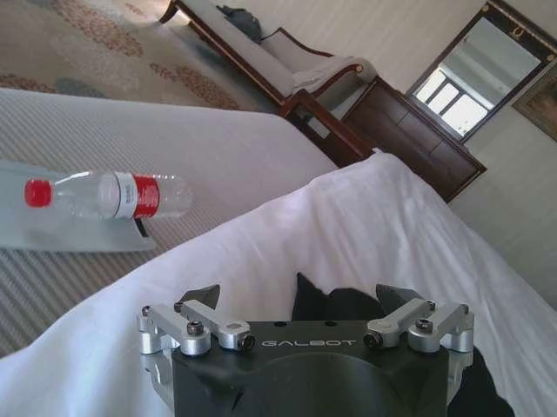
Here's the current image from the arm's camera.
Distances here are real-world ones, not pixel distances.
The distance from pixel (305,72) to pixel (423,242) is 269 centimetres.
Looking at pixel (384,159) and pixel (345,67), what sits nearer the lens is pixel (384,159).
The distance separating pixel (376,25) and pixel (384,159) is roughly 248 centimetres.
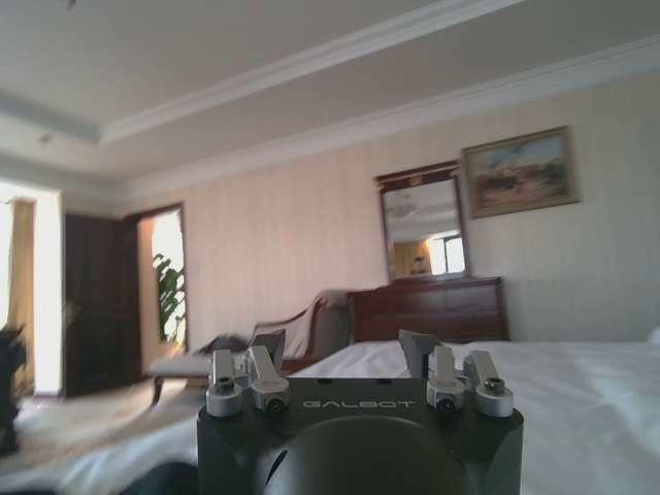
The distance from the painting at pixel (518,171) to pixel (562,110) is 57 centimetres.
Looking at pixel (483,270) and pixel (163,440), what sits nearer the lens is pixel (163,440).
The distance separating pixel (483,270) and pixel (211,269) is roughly 279 centimetres.
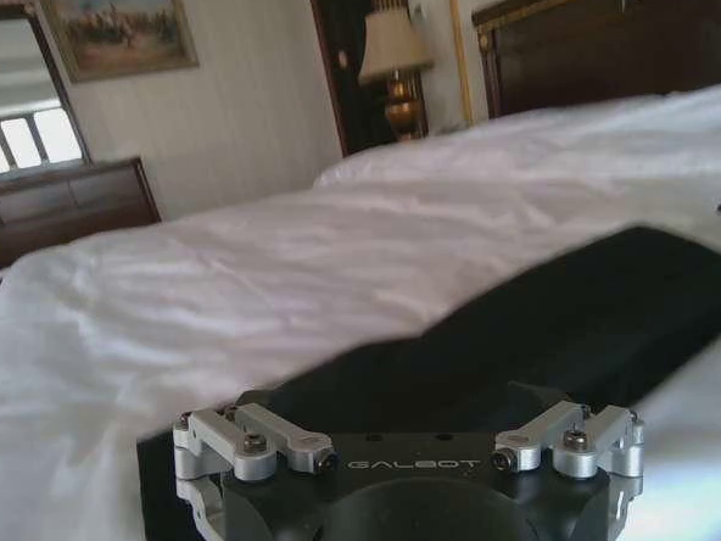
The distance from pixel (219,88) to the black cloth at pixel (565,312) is 359 centimetres.
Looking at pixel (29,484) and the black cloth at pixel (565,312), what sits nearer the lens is pixel (29,484).
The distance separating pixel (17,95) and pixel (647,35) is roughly 330 centimetres.
